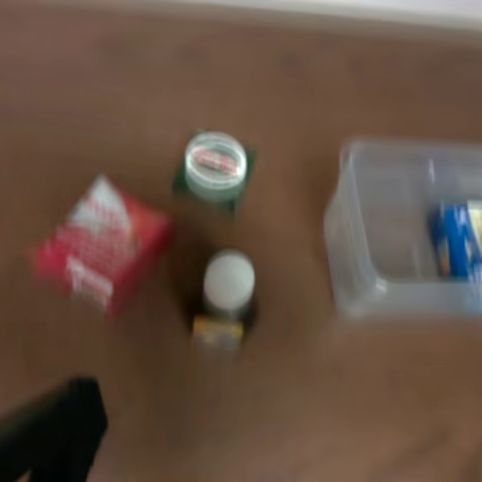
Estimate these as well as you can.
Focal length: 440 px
From the camera's view, which way, right or left, would the gripper need to slide to meet the white cap at pixel x=229, y=279?
Left
Scanning the gripper right-to-left across the camera view, does it line up with the white cap at pixel x=229, y=279 before or after crossing where it is now?
After
Which side, right or left, should the arm veer to avoid clipping the red box at pixel x=101, y=252?
Right
